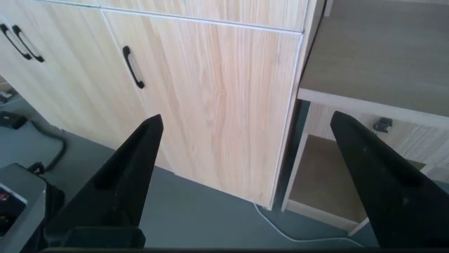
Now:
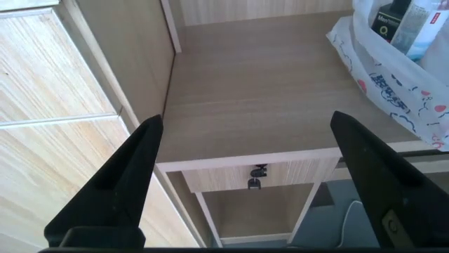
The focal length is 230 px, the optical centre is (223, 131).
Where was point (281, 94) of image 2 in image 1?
[426, 68]
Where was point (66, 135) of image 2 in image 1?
[253, 41]
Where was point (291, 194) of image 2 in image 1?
hidden
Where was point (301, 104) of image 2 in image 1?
[447, 80]
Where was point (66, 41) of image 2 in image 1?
out of view
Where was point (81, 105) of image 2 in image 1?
[282, 17]
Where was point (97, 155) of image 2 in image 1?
[260, 67]
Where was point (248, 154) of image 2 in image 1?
[382, 103]
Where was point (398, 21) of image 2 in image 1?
out of view
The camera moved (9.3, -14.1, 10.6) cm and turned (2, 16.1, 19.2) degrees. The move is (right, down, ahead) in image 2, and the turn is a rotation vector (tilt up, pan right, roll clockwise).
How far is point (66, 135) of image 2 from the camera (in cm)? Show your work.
Match in image 1: (253, 41)
Lens distortion: small
Without the rotation = (253, 41) rotated by (-2, -16.1, -19.2) degrees = (159, 54)
Disparity in x = 159 - 66 = 93 px
Pixels from centre = 159 - 223 = -64 px
Depth = (focal length * move right - pixels from centre * move ahead) / disparity = (230 * 9.3 - (-64) * 10.6) / 93 = (2139 - (-678.4)) / 93 = 2817.4 / 93 = 30.3 cm
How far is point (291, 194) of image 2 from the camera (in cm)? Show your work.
Match in image 1: hidden, so can't triangulate
Depth ≈ 74.3 cm
